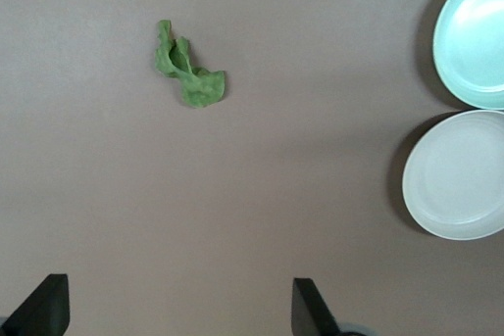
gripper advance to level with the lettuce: 35 cm.
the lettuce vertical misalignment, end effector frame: 13 cm up.
